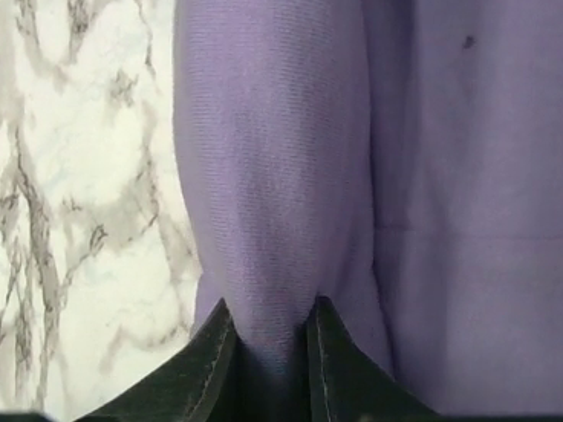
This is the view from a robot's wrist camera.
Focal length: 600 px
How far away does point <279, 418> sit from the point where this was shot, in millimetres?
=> The depth is 124 millimetres.
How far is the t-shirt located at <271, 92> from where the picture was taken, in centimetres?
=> The depth is 12.5 centimetres.
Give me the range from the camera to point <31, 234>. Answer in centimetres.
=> It's about 28.0 centimetres away.
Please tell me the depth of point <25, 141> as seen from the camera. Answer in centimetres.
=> Roughly 28.3 centimetres from the viewpoint.
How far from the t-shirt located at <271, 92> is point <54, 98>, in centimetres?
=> About 17.4 centimetres.
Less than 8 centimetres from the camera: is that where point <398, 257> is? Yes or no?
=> No.
